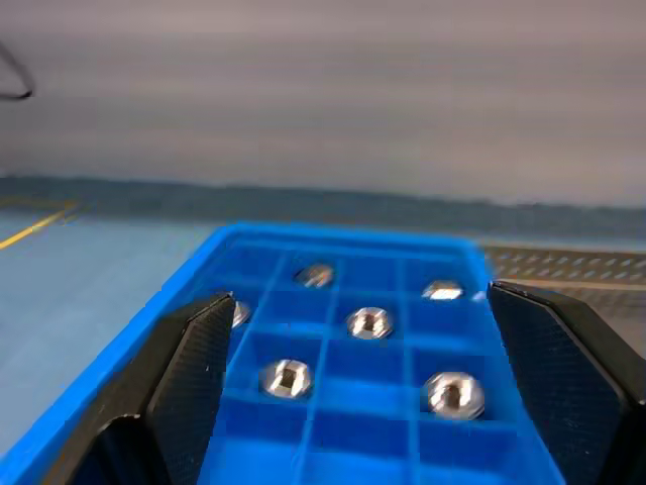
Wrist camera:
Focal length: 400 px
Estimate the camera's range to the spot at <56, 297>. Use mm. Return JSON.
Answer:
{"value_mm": 415}
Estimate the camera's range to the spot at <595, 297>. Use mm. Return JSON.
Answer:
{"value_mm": 456}
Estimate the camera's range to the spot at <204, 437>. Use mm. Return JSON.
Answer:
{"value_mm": 78}
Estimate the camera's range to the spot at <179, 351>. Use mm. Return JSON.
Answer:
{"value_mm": 70}
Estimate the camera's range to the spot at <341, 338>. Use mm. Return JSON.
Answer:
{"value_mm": 282}
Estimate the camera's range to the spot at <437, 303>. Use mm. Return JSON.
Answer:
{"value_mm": 317}
